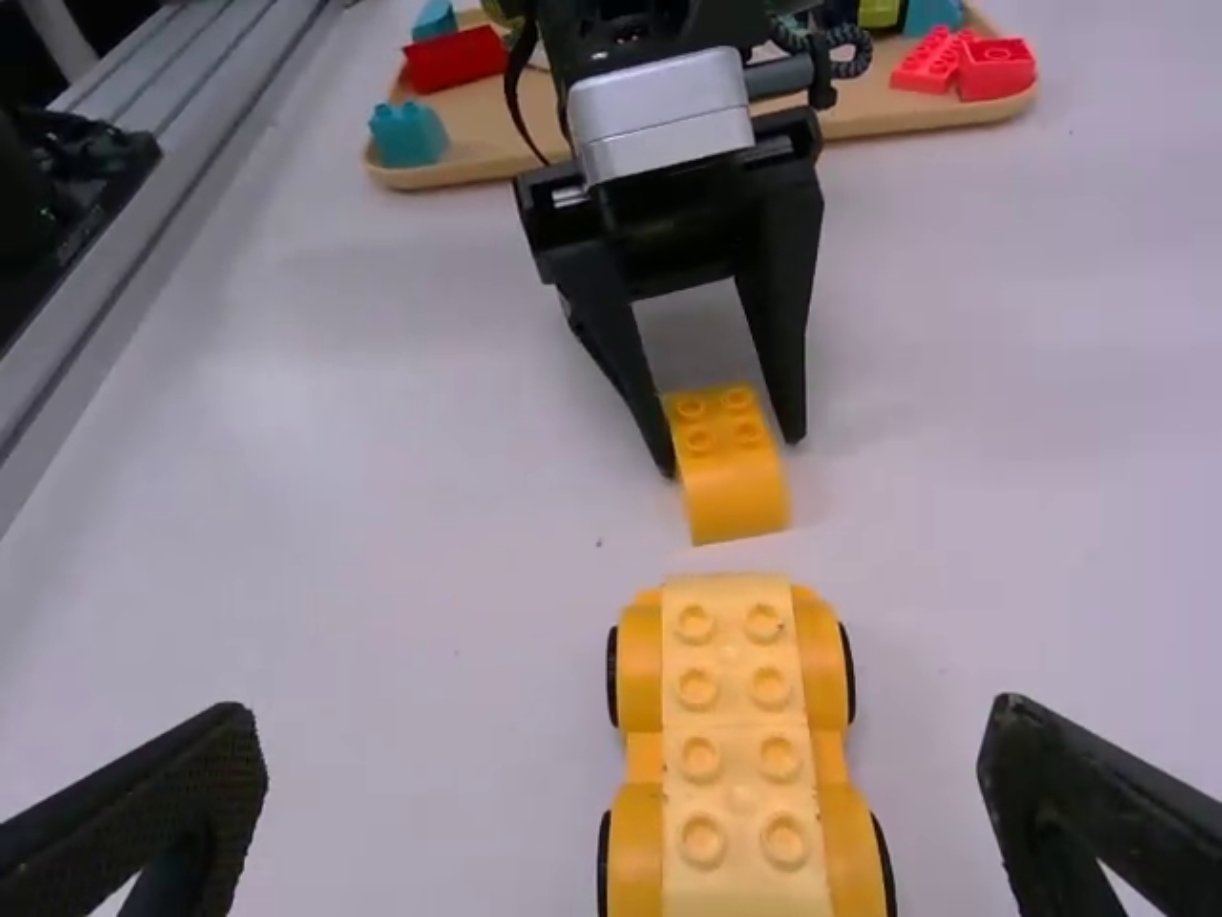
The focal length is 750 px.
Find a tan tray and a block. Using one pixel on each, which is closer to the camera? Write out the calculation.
Tan tray: at (485, 151), depth ≈ 43.7 cm
Block: at (736, 495), depth ≈ 23.5 cm
Compare the depths: 23.5 < 43.7
Answer: block
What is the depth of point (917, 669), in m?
0.206
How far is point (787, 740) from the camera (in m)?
0.158
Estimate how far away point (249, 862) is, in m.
0.191
